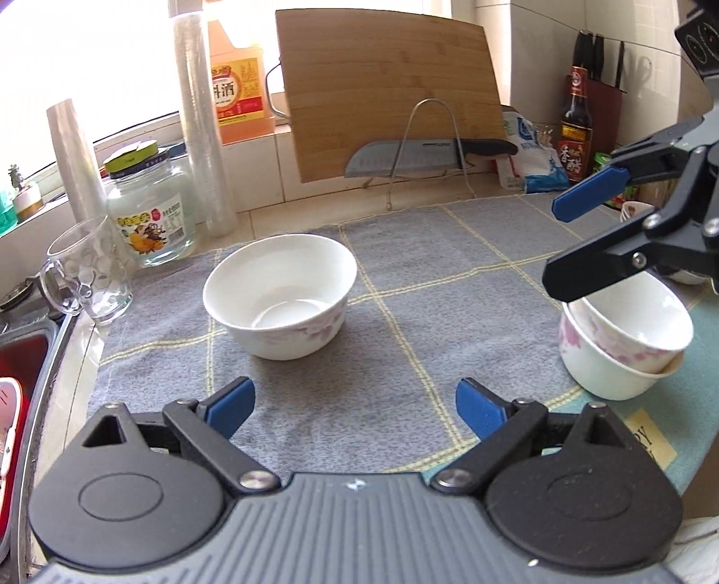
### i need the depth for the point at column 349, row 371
22.8 centimetres

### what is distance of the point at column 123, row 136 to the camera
41.9 centimetres

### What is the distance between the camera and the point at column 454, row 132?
42.8 centimetres

